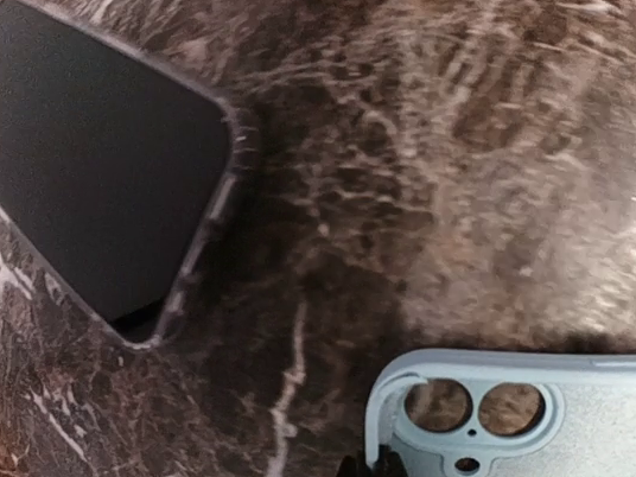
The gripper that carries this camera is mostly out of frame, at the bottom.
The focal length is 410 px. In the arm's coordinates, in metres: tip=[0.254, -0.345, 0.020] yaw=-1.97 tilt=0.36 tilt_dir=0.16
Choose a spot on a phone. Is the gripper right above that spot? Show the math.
Phone: pixel (123, 160)
Going straight down, the gripper lands at: (376, 458)
Gap right in the picture ~ -0.062 m
Gap up in the picture ~ 0.079 m
Picture right, in the arm's axes = (cos(yaw), sin(yaw)) = (cos(-1.97), sin(-1.97)) = (-0.389, -0.921)
Picture up, in the arm's axes = (-sin(yaw), cos(yaw)) = (0.921, -0.389)
Move = gap right * picture right + gap up * picture up = -0.062 * (-0.389, -0.921) + 0.079 * (0.921, -0.389) = (0.097, 0.026) m
Target = tip + move = (0.254, -0.345) + (0.097, 0.026) = (0.351, -0.319) m
Length of the move = sqrt(0.097**2 + 0.026**2) = 0.100 m
Lined up (within 0.02 m)? 0.100 >= 0.02, so no
